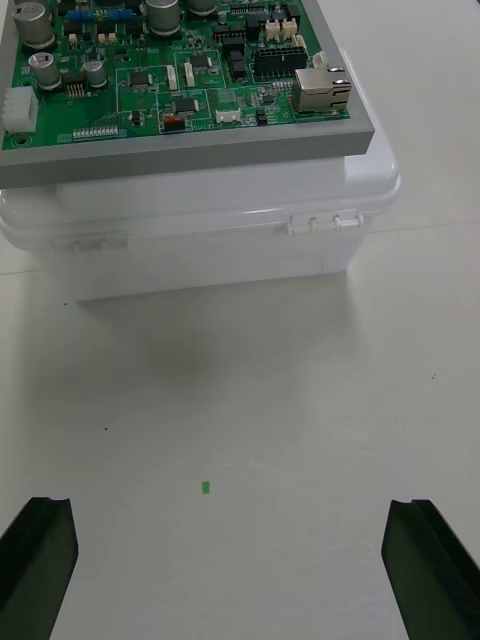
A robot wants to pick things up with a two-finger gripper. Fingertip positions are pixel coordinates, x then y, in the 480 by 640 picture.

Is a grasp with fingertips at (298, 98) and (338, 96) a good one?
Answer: No

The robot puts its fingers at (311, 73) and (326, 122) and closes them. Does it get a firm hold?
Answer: Yes

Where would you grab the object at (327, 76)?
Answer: [[263, 99], [372, 95]]

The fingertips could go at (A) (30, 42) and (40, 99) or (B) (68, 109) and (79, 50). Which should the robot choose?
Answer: B

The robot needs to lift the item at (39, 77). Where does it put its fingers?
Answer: [[71, 98], [74, 59]]

